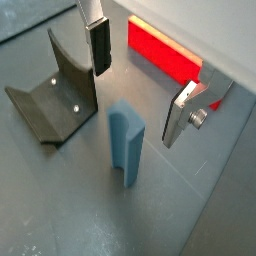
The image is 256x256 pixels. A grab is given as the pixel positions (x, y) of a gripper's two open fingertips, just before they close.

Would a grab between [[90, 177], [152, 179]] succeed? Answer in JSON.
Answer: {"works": false, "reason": "slips"}

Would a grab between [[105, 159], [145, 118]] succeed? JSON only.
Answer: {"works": true}

